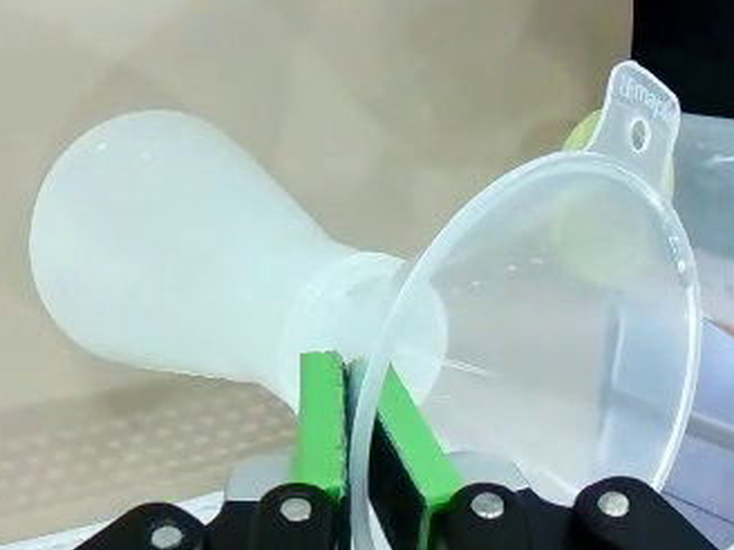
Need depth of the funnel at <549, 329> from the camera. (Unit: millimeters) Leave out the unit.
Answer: 183
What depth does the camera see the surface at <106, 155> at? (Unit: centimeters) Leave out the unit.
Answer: 29.8
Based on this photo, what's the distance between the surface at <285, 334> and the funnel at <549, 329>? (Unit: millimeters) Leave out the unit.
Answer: 62
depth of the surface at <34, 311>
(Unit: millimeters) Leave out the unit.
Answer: 310
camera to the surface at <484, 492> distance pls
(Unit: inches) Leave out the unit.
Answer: 4.2
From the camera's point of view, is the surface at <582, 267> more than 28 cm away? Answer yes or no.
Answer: No
